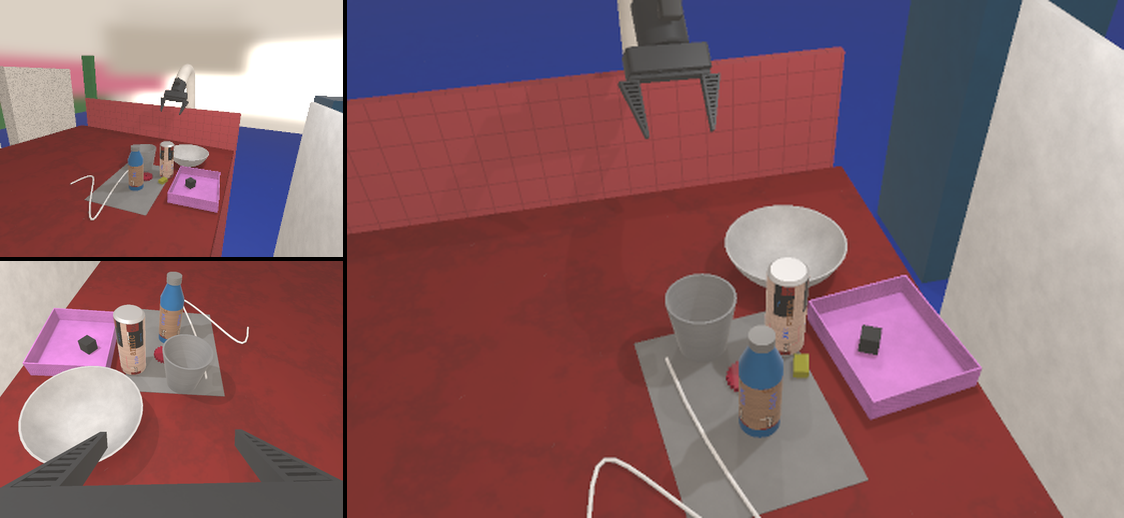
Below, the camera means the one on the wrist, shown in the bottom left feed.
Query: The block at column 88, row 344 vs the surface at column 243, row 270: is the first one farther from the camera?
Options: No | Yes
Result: No
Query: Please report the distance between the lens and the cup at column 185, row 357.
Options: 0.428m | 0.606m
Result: 0.428m
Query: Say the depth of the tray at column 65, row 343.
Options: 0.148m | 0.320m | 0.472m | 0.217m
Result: 0.472m
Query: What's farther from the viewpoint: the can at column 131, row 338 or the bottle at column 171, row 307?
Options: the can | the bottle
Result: the bottle
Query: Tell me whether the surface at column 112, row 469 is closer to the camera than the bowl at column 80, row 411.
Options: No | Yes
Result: Yes
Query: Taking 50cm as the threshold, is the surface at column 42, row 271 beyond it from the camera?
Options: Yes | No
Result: Yes
